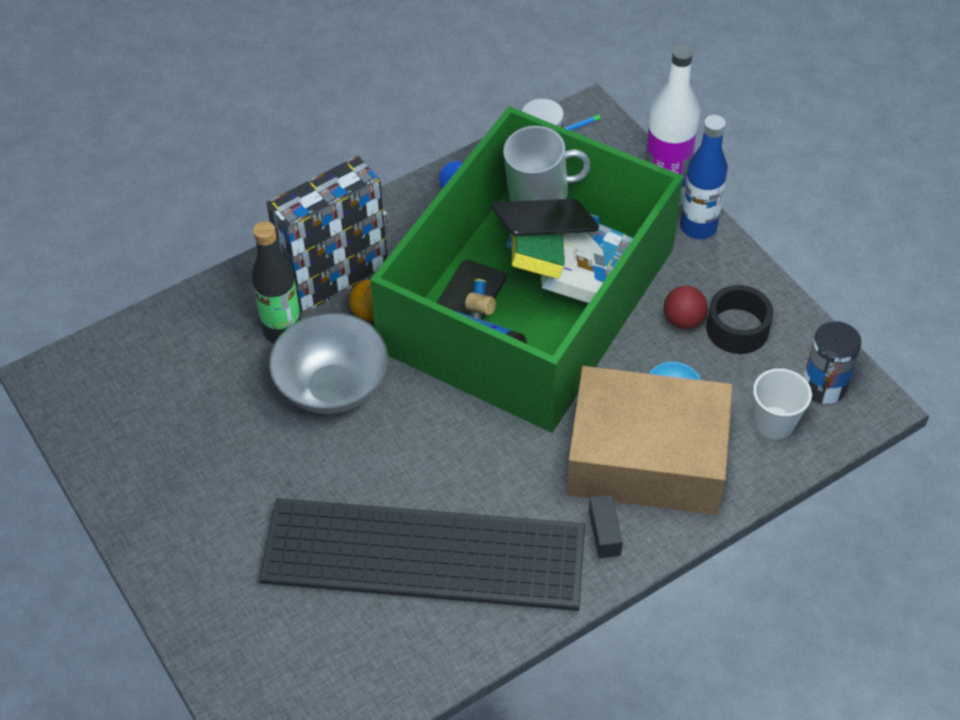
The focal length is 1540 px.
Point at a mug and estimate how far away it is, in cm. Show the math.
Pixel: (539, 156)
Edge pixels: (545, 127), (548, 199)
Size in pixels = sqrt((548 - 545)^2 + (199 - 127)^2) = 72 px
Physical size: about 11.0 cm
Depth = focal length * physical size / size in pixels = 1540 * 11.0 / 72 = 235.3 cm
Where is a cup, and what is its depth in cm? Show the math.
Pixel: (779, 402)
Edge pixels: (782, 369), (782, 438)
Size in pixels = 438 - 369 = 69 px
Physical size: about 9.9 cm
Depth = focal length * physical size / size in pixels = 1540 * 9.9 / 69 = 221.0 cm
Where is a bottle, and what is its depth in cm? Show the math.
Pixel: (674, 119)
Edge pixels: (649, 119), (697, 126)
Size in pixels = sqrt((697 - 649)^2 + (126 - 119)^2) = 49 px
Physical size: about 7.3 cm
Depth = focal length * physical size / size in pixels = 1540 * 7.3 / 49 = 229.4 cm
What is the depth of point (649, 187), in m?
2.337
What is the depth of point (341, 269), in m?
2.343
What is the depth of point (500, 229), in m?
2.456
